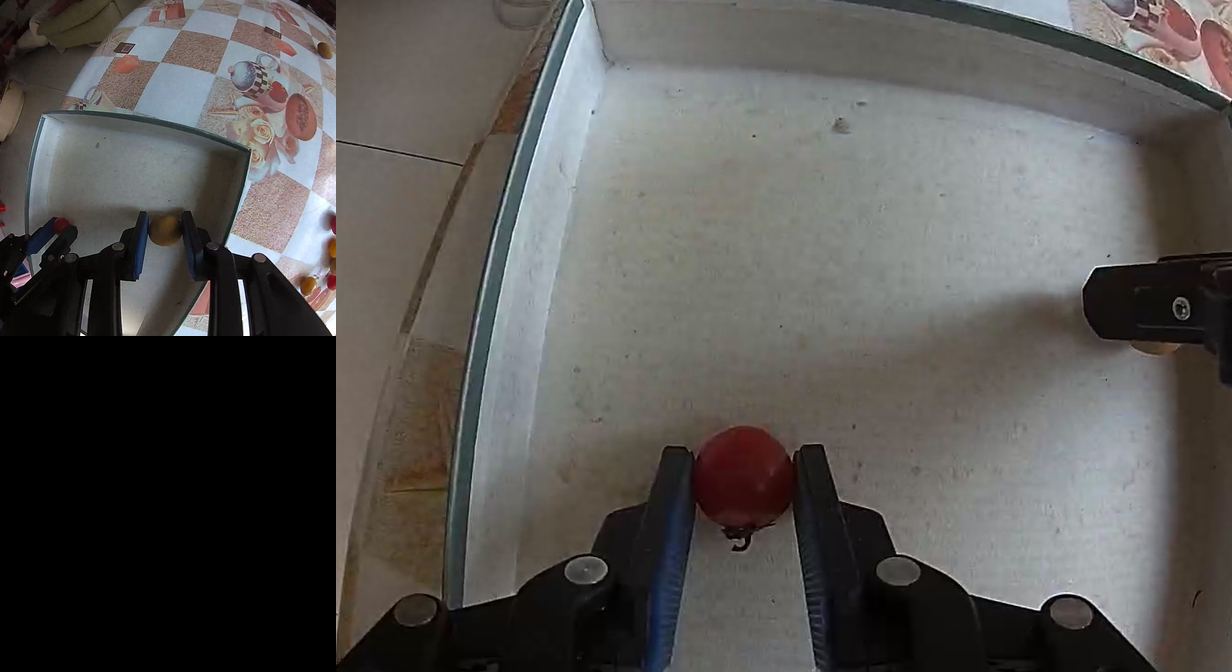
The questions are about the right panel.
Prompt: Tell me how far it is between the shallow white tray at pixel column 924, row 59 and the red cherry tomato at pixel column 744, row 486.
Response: Estimated: 123 mm.

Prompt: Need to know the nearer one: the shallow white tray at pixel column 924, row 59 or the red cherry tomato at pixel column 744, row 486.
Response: the red cherry tomato

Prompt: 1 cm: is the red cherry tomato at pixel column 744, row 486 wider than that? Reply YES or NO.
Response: YES

